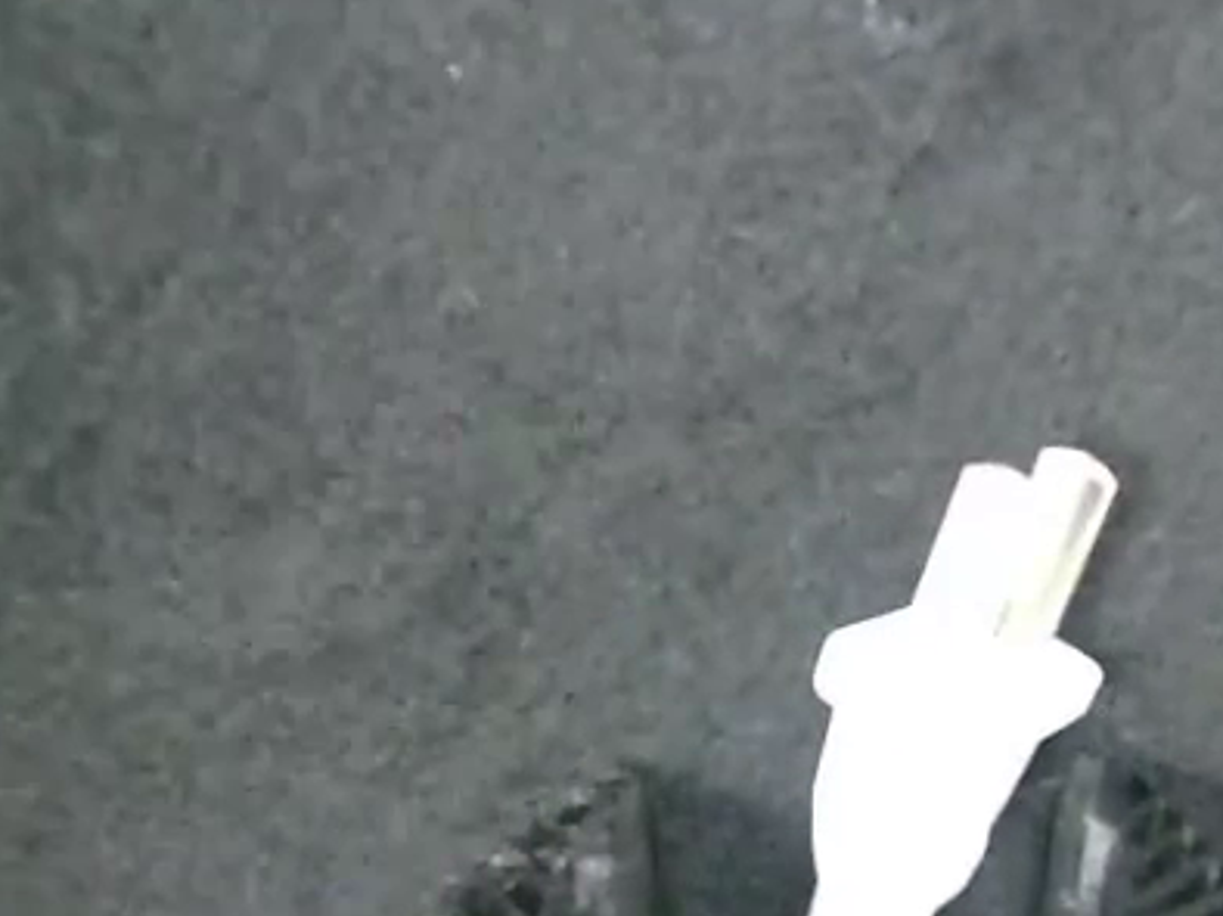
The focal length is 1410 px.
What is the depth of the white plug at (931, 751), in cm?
11.0
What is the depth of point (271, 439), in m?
0.112
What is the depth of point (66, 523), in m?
0.114
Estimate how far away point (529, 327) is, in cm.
10.9
